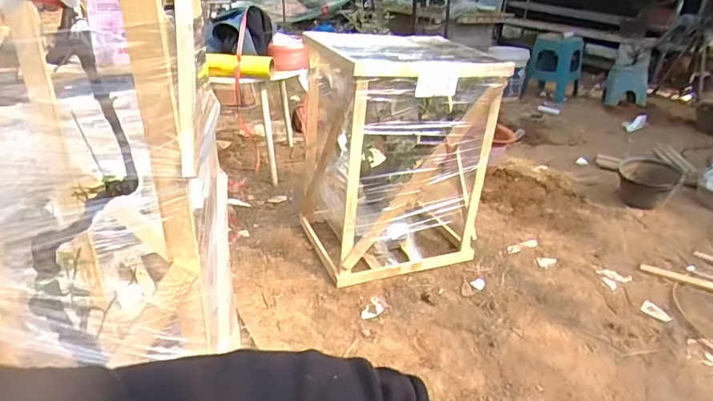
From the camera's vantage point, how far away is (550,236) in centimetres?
195.6

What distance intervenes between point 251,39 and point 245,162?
0.64 metres

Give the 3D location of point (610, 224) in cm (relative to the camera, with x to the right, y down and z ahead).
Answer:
(105.9, 9.8, 208.1)

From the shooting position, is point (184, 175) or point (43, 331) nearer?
point (184, 175)

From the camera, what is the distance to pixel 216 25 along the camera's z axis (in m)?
2.17

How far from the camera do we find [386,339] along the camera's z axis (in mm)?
1385

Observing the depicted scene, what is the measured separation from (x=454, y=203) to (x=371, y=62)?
2.252 ft

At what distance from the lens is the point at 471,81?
165.1 cm

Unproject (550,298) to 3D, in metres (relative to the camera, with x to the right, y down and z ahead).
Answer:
(0.621, 0.313, 1.596)

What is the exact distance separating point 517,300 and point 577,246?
1.643ft

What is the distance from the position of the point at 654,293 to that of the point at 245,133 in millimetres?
2096

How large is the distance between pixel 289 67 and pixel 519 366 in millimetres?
1604

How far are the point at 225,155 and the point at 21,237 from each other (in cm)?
190.2

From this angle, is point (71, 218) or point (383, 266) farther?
point (383, 266)

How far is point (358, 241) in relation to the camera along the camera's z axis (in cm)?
157.6

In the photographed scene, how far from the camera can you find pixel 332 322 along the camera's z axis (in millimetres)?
1438

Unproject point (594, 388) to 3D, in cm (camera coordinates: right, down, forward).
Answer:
(62.3, 49.2, 131.0)

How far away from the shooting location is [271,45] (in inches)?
88.58

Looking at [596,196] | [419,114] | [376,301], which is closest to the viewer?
[376,301]

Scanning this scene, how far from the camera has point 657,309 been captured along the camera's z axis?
5.342 ft

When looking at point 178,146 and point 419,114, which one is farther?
point 419,114

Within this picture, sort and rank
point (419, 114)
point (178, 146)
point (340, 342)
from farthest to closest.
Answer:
point (419, 114), point (340, 342), point (178, 146)

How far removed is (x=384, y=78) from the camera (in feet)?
4.55
